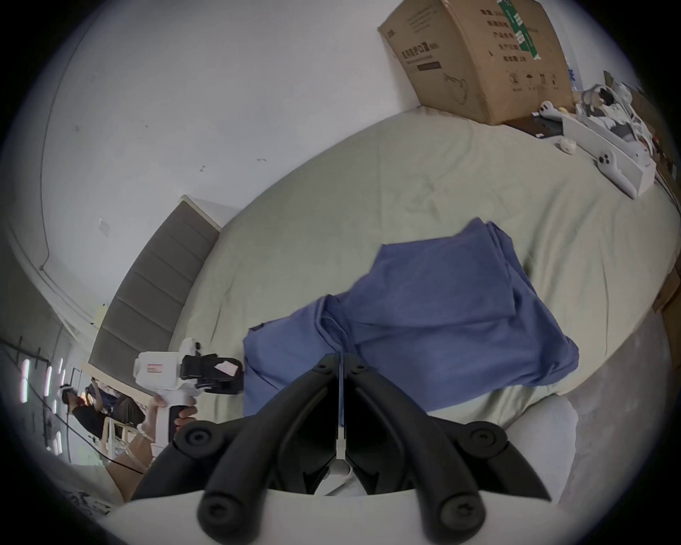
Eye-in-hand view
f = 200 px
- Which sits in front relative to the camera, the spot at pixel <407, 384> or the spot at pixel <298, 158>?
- The spot at pixel <407, 384>
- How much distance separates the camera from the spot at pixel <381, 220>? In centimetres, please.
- 37.2 centimeters
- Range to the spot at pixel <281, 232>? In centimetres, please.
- 57.9 centimeters
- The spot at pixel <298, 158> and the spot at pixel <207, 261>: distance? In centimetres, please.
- 76.3 centimeters
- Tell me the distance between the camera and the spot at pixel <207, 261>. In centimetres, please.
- 95.8 centimeters
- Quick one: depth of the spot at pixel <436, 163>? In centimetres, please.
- 39.1 centimeters
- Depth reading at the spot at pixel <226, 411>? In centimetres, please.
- 29.2 centimeters
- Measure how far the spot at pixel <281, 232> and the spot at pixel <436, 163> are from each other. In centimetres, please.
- 46.3 centimeters
